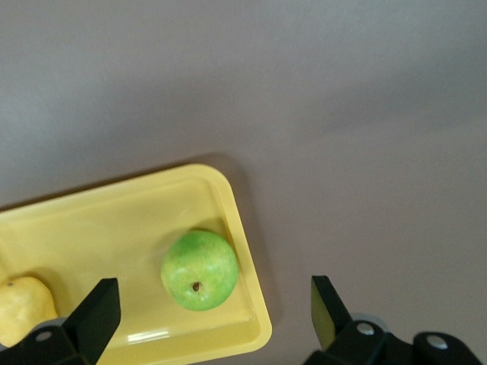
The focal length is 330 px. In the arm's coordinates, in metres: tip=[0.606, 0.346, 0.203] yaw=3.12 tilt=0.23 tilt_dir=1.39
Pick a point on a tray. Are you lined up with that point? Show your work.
Tray: pixel (71, 241)
Spot straight below the gripper: (231, 157)
Offset right in the picture ≈ -0.194 m
Offset up in the picture ≈ -0.101 m
Picture right, in the arm's axes = (cos(yaw), sin(yaw)) = (cos(3.12), sin(3.12)) = (-1.000, 0.022)
Picture up, in the arm's axes = (-sin(yaw), cos(yaw)) = (-0.022, -1.000)
Move = offset right × picture right + offset up × picture up = -0.194 × (-1.000, 0.022) + (-0.101) × (-0.022, -1.000) = (0.196, 0.097) m
New position = tip + move = (0.606, 0.346) + (0.196, 0.097) = (0.802, 0.443) m
Length of the move = √(0.196² + 0.097²) = 0.219 m
Lined up (within 0.02 m)? 0.219 ≥ 0.02, so no
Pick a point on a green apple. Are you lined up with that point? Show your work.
Green apple: pixel (200, 268)
Spot straight below the gripper: (231, 157)
Offset right in the picture ≈ -0.031 m
Offset up in the picture ≈ -0.094 m
Picture right, in the arm's axes = (cos(yaw), sin(yaw)) = (cos(3.12), sin(3.12)) = (-1.000, 0.022)
Picture up, in the arm's axes = (-sin(yaw), cos(yaw)) = (-0.022, -1.000)
Move = offset right × picture right + offset up × picture up = -0.031 × (-1.000, 0.022) + (-0.094) × (-0.022, -1.000) = (0.033, 0.093) m
New position = tip + move = (0.606, 0.346) + (0.033, 0.093) = (0.639, 0.439) m
Length of the move = √(0.033² + 0.093²) = 0.099 m
Lined up (within 0.02 m)? 0.099 ≥ 0.02, so no
